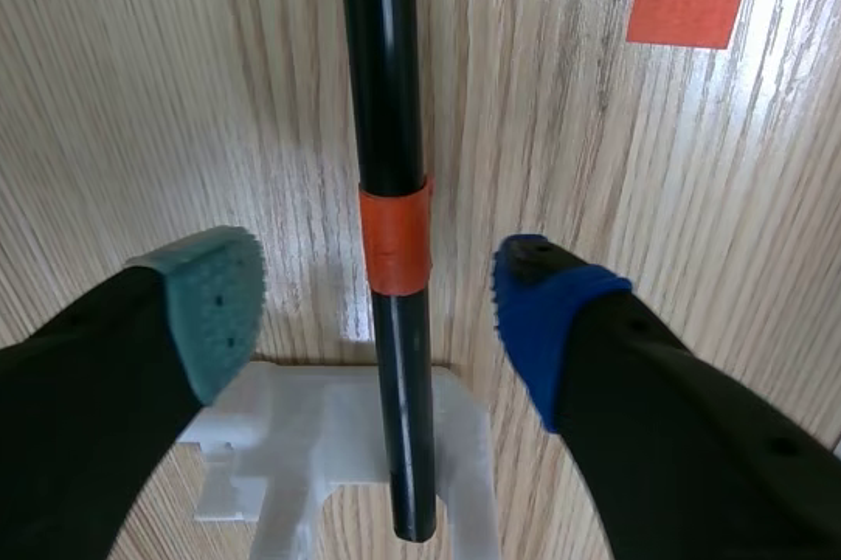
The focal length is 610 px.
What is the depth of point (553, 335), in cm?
10.6
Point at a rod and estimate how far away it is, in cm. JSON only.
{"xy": [379, 55], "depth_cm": 9.7}
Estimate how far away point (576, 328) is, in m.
0.100
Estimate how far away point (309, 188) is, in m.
0.138
